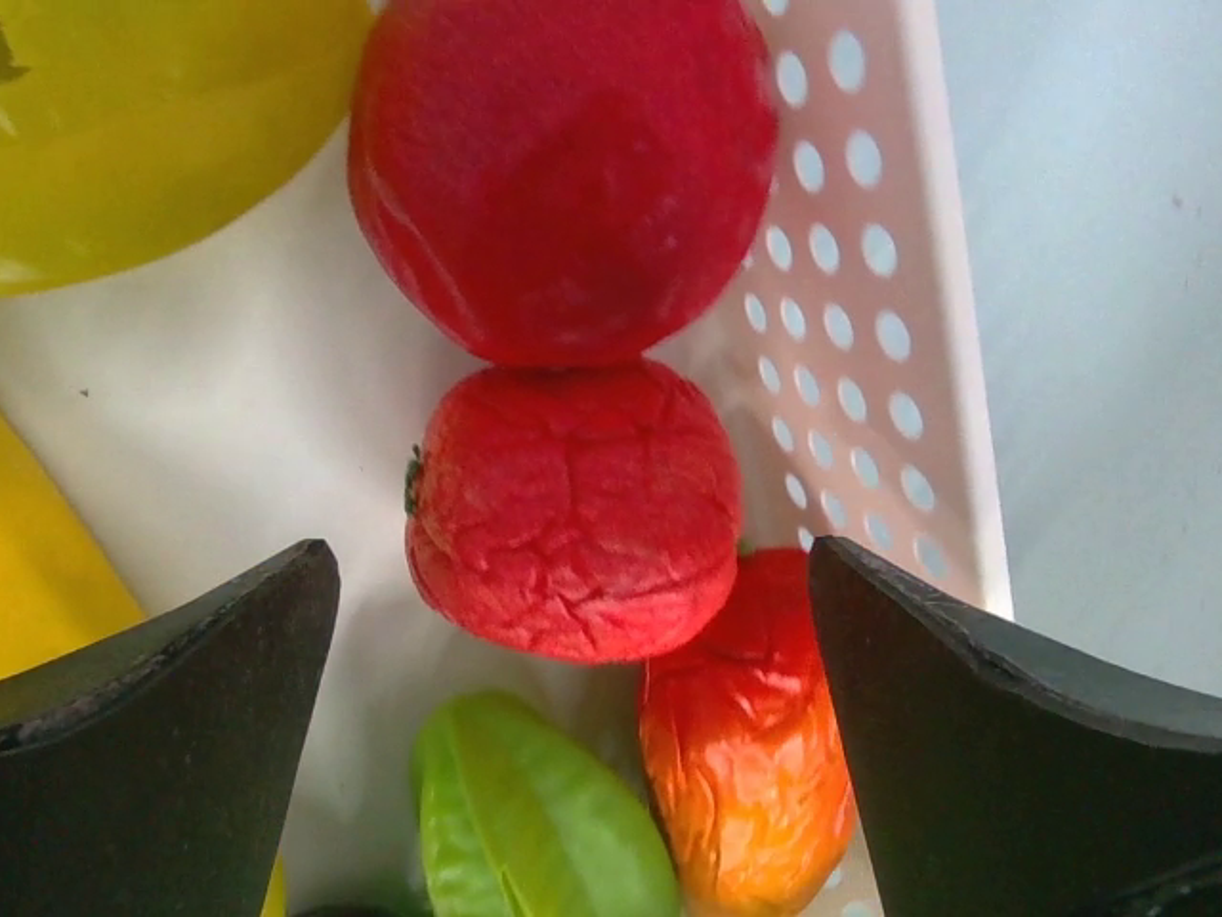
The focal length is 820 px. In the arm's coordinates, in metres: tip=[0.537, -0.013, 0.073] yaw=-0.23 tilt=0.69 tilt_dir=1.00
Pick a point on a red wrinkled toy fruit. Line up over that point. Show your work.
Red wrinkled toy fruit: pixel (737, 725)
Spot straight below the gripper: (569, 564)
Offset right in the picture ≈ 0.040 m
Offset up in the picture ≈ -0.044 m
Picture right, in the arm's axes = (cos(yaw), sin(yaw)) = (cos(-0.23), sin(-0.23)) = (0.974, -0.228)
Picture up, in the arm's axes = (-sin(yaw), cos(yaw)) = (0.228, 0.974)
Move = offset right · picture right + offset up · picture up = 0.040 · (0.974, -0.228) + (-0.044) · (0.228, 0.974) = (0.029, -0.052) m
Goal = tip + move = (0.537, -0.013) + (0.029, -0.052) = (0.566, -0.065) m
Distance to move = √(0.029² + (-0.052)²) = 0.060 m
Lined up before the move (within 0.02 m)? 0.060 ≥ 0.02, so no
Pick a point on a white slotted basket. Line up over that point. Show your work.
White slotted basket: pixel (216, 383)
Spot straight below the gripper: (569, 564)
Offset right in the picture ≈ -0.064 m
Offset up in the picture ≈ 0.029 m
Picture right, in the arm's axes = (cos(yaw), sin(yaw)) = (cos(-0.23), sin(-0.23)) = (0.974, -0.228)
Picture up, in the arm's axes = (-sin(yaw), cos(yaw)) = (0.228, 0.974)
Move = offset right · picture right + offset up · picture up = -0.064 · (0.974, -0.228) + 0.029 · (0.228, 0.974) = (-0.056, 0.043) m
Goal = tip + move = (0.537, -0.013) + (-0.056, 0.043) = (0.481, 0.030) m
Distance to move = √((-0.056)² + 0.043²) = 0.071 m
Lined up before the move (within 0.02 m)? 0.071 ≥ 0.02, so no
